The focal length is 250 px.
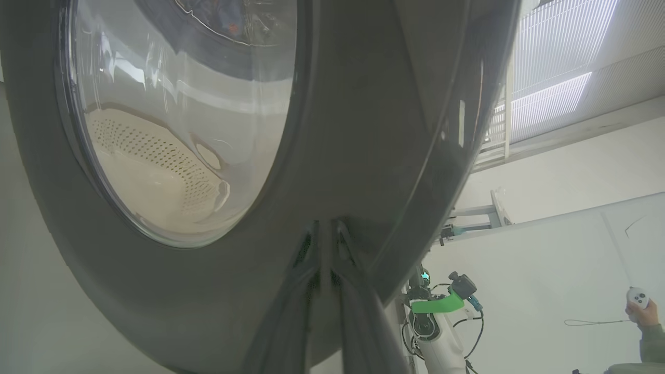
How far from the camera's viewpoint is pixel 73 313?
1.428 ft

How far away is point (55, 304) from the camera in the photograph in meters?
0.419

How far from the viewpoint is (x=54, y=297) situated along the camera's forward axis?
0.421m

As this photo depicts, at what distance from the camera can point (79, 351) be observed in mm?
417

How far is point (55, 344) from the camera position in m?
0.402
